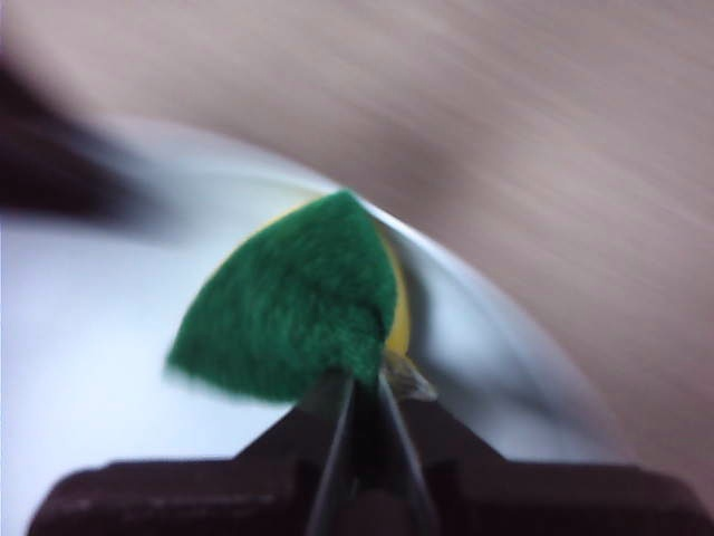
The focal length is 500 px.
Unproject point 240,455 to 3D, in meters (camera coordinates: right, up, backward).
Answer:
(-0.020, -0.031, -0.082)

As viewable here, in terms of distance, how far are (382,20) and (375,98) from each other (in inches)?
2.94

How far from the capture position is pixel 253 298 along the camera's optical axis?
14.5 centimetres

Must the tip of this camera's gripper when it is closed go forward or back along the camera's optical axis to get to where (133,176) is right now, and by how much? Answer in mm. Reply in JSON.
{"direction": "forward", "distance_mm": 96}

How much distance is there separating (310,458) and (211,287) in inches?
3.49

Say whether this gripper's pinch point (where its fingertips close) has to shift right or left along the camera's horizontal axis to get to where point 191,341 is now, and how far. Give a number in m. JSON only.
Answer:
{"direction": "left", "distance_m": 0.055}

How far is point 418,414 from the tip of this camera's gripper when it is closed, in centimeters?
4.0

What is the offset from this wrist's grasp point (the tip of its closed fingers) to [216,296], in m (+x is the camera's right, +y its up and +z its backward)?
(-0.045, 0.017, -0.019)

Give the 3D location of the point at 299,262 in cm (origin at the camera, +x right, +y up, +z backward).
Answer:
(-1.8, 0.1, -14.0)

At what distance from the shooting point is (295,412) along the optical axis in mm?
95

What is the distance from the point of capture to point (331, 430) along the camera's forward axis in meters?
0.089

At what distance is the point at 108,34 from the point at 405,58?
234mm

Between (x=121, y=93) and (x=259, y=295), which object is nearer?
(x=259, y=295)

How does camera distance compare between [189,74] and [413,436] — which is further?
[189,74]

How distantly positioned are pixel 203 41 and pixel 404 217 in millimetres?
217

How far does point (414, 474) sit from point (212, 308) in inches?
3.75

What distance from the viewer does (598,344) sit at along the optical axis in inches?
10.97

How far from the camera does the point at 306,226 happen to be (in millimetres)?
143

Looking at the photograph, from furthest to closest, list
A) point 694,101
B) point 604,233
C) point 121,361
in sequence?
point 694,101 → point 604,233 → point 121,361

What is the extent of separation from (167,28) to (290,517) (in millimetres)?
426

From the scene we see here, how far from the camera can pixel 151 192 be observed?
0.231 meters

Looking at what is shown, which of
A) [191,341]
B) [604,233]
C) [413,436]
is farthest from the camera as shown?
[604,233]

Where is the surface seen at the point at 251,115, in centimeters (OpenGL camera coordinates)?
(-8.0, 10.6, -35.5)

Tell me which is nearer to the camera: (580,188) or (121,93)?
(580,188)

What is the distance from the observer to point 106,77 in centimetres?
38.1

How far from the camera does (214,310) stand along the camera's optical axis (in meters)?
0.153

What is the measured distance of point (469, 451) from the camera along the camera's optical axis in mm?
83
